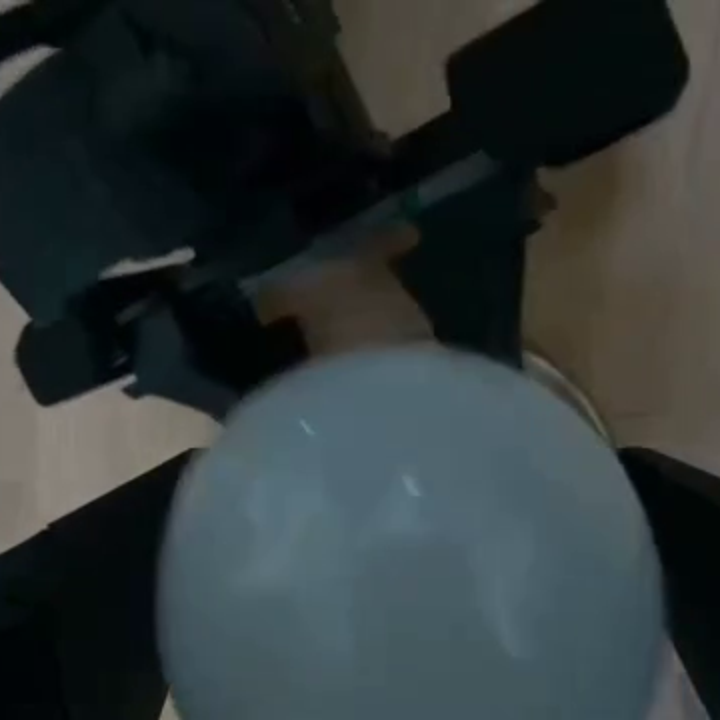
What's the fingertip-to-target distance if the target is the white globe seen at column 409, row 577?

That's about 40 millimetres.

